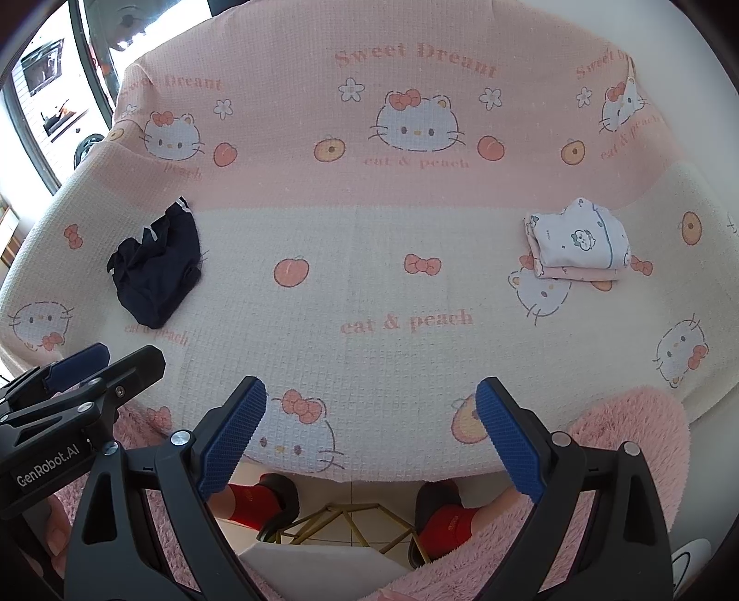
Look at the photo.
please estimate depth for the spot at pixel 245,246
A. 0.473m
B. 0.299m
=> A. 0.473m
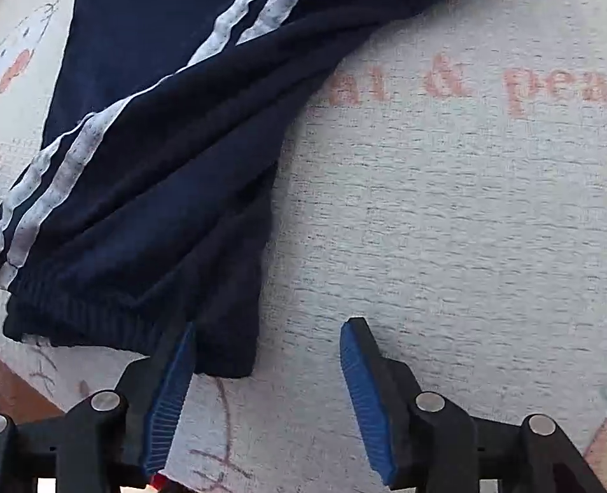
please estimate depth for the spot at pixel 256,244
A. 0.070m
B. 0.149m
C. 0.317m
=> B. 0.149m
